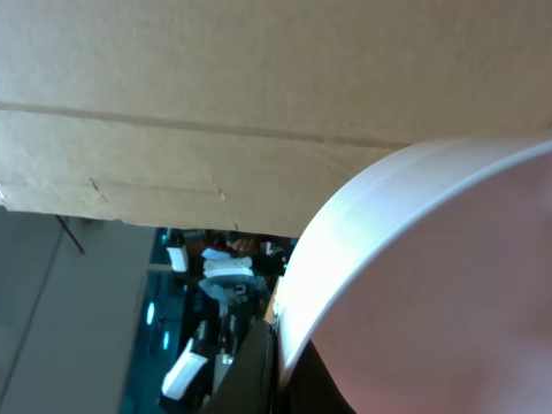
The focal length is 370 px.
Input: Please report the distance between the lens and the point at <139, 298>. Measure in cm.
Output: The camera sees the point at <139, 298> at a depth of 361.1 cm.
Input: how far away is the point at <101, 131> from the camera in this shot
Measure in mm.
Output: Seen from the camera, the point at <101, 131> lies at a depth of 281 mm.
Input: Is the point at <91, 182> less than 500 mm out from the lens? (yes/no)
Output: yes
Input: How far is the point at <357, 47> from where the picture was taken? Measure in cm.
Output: The camera sees the point at <357, 47> at a depth of 22.3 cm.
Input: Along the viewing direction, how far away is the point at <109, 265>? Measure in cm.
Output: From where the picture was taken, the point at <109, 265> is about 361.2 cm away.
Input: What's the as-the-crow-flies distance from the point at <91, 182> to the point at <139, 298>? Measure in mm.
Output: The real-world distance between the point at <91, 182> and the point at <139, 298> is approximately 3592 mm.
